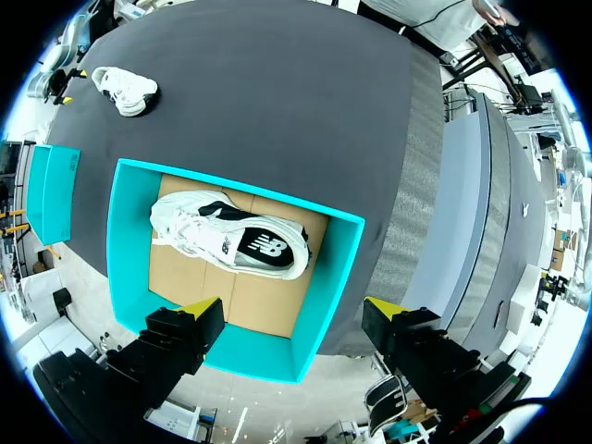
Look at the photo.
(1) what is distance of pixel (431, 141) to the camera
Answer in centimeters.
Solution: approx. 37.0 cm
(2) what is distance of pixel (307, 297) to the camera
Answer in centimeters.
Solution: approx. 36.3 cm
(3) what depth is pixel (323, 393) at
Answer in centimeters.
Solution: approx. 135.5 cm
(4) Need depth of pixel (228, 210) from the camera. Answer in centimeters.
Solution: approx. 28.8 cm
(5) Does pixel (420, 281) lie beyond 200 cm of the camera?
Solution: no
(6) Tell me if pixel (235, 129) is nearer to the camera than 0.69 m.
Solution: yes
